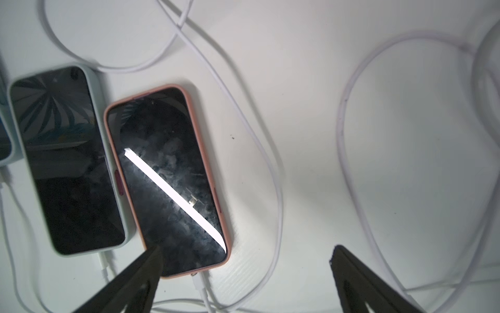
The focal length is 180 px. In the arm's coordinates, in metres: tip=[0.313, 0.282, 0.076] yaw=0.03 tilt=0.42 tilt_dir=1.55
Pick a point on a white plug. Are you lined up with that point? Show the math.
White plug: at (198, 285)
Where the gripper would land: (245, 210)
Gap right in the image ≈ -0.043 m
Gap up in the image ≈ -0.064 m
Image right, in the arm's axes = (cos(yaw), sin(yaw)) = (cos(0.03), sin(0.03)) = (1.000, 0.030)
Image up, in the arm's axes = (-sin(yaw), cos(yaw)) = (-0.030, 1.000)
Move = gap right * image right + gap up * image up = -0.043 * (1.000, 0.030) + (-0.064) * (-0.030, 1.000) = (-0.041, -0.065) m
Goal = tip + move = (0.313, 0.282) + (-0.041, -0.065) = (0.272, 0.217) m
Distance to move = sqrt((-0.041)^2 + (-0.065)^2) = 0.077 m
Lined up (within 0.02 m)? 0.077 >= 0.02, so no
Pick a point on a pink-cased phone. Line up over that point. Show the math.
Pink-cased phone: at (168, 178)
Where the gripper would land: (245, 210)
Gap right in the image ≈ -0.067 m
Gap up in the image ≈ 0.028 m
Image right, in the arm's axes = (cos(yaw), sin(yaw)) = (cos(0.03), sin(0.03)) = (1.000, 0.030)
Image up, in the arm's axes = (-sin(yaw), cos(yaw)) = (-0.030, 1.000)
Move = gap right * image right + gap up * image up = -0.067 * (1.000, 0.030) + 0.028 * (-0.030, 1.000) = (-0.068, 0.026) m
Goal = tip + move = (0.313, 0.282) + (-0.068, 0.026) = (0.245, 0.308) m
Distance to move = sqrt((-0.068)^2 + 0.026^2) = 0.073 m
Lined up before moving (within 0.02 m)? 0.073 >= 0.02, so no
